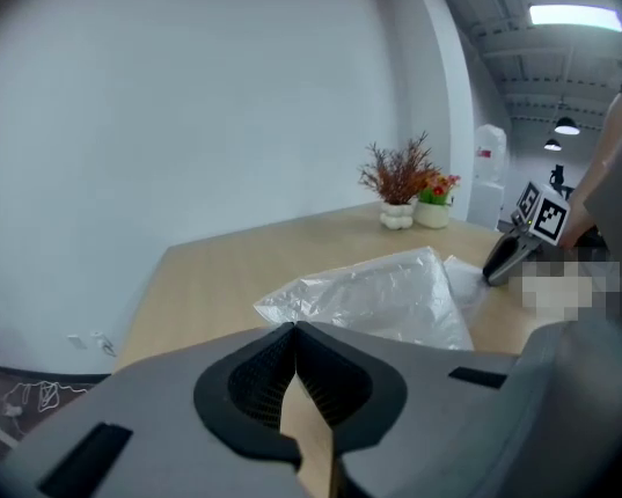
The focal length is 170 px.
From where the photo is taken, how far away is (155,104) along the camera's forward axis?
13.70 inches

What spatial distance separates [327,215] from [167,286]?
0.611 metres

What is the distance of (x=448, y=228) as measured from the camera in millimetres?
516

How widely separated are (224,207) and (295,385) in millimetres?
612

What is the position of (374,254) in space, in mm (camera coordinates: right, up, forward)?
(153, -14, 413)

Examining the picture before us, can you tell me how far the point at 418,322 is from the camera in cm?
21.5

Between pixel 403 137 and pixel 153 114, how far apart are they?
122.8 cm

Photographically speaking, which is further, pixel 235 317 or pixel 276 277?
pixel 276 277

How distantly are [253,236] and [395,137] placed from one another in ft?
3.104

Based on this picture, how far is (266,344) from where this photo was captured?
8.2 centimetres

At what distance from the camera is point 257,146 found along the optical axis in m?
0.573

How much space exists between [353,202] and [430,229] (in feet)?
1.356

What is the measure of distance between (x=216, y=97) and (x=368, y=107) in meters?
0.713

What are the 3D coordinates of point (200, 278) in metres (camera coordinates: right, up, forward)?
(-0.249, -0.072, 0.358)

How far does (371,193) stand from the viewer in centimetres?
88.2

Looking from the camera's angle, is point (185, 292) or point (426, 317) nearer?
point (426, 317)

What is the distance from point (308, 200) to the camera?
741 mm

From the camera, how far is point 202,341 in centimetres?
21.2

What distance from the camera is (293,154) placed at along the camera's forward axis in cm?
64.3

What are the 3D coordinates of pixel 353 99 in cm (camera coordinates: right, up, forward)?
(21.9, 70.7, 66.0)

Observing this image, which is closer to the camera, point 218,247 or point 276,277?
point 276,277

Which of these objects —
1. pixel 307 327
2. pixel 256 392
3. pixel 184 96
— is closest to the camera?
pixel 256 392

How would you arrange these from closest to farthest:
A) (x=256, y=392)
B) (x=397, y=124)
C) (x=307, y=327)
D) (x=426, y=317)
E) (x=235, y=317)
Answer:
(x=256, y=392) → (x=307, y=327) → (x=426, y=317) → (x=235, y=317) → (x=397, y=124)
